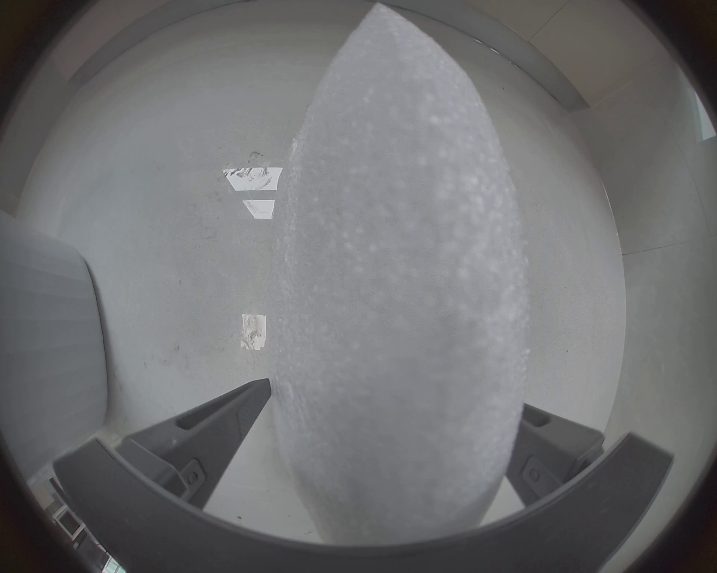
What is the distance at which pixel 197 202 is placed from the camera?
0.12 metres

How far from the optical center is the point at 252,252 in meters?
0.12

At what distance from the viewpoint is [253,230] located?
125mm

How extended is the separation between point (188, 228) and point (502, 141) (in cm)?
35.1

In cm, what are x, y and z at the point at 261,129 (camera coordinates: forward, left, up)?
(12.7, 8.4, 13.7)

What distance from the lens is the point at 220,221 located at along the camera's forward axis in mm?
118

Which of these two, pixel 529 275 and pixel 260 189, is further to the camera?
pixel 529 275

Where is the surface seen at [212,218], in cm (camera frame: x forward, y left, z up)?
(11.6, 10.7, 5.0)

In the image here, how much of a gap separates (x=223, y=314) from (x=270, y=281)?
0.133ft

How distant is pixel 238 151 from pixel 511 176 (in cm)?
27.9

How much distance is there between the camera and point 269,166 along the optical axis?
128mm

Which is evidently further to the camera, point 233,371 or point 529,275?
point 529,275

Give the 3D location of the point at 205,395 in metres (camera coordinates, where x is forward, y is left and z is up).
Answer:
(0.104, 0.109, -0.077)

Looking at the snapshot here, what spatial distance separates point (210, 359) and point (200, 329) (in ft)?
0.07

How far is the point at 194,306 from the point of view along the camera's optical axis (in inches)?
4.41

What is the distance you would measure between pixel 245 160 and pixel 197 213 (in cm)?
5.6

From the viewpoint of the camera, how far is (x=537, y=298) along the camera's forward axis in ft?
0.54

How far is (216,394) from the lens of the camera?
10.6cm

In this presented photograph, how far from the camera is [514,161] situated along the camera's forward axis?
6.90 inches

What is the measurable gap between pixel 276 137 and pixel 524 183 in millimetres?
276
